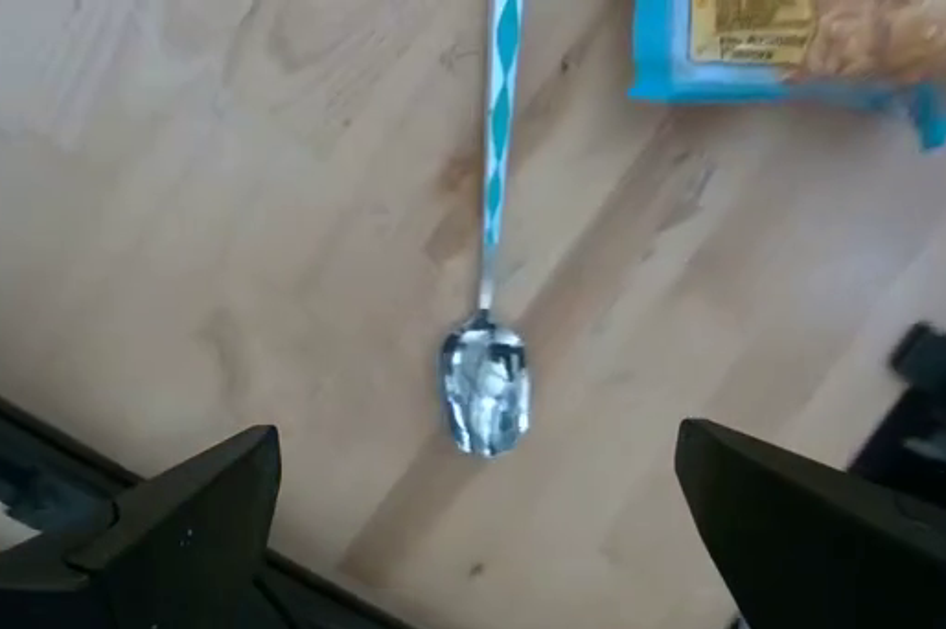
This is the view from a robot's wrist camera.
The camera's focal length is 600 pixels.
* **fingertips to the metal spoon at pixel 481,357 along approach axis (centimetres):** 11.4
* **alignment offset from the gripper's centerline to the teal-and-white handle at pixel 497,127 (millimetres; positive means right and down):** (18, -53)
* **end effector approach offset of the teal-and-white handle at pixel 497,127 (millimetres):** 132
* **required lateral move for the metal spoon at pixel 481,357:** right
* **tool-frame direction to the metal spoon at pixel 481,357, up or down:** down
